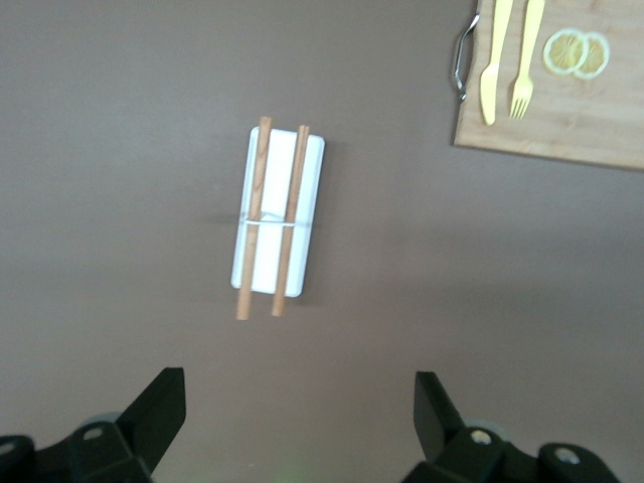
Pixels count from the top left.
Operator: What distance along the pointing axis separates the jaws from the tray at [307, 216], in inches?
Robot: 16.5 inches
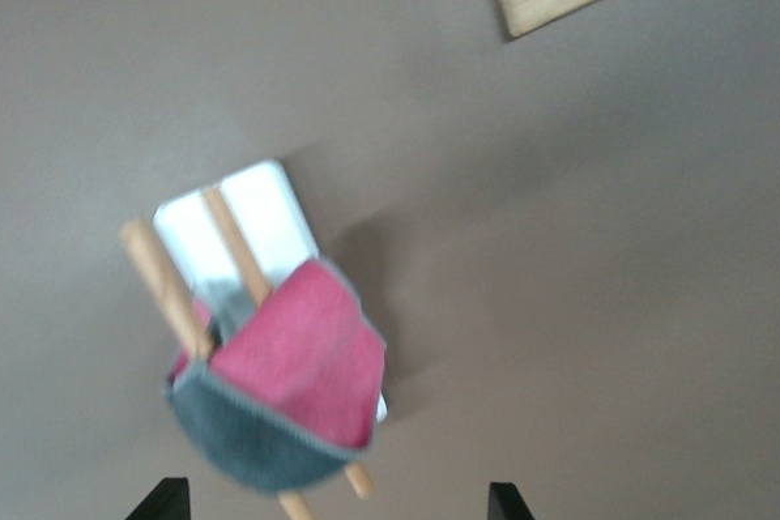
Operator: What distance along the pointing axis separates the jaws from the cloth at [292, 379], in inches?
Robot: 5.5 inches
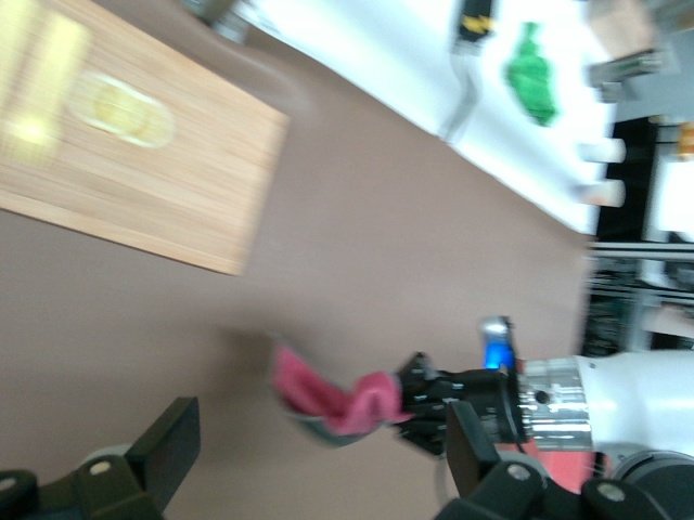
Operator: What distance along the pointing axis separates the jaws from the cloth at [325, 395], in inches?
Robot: 9.8 inches
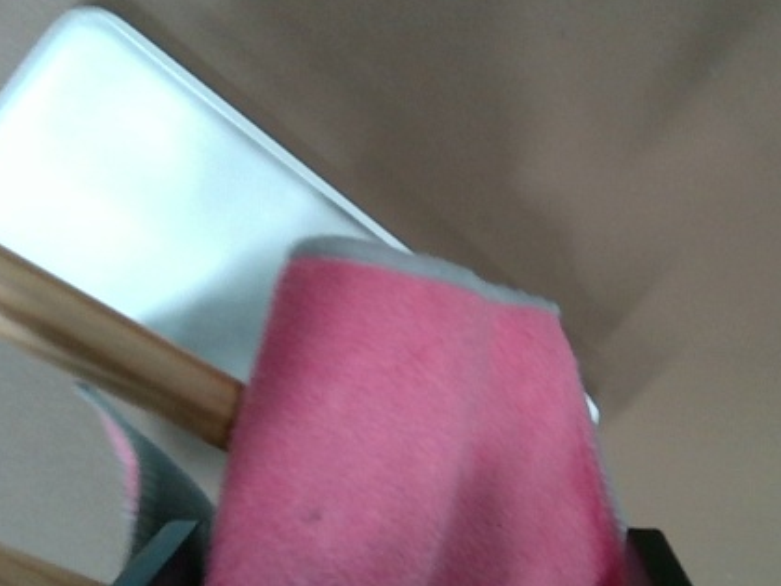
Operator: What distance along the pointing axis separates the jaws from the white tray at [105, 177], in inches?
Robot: 2.1 inches
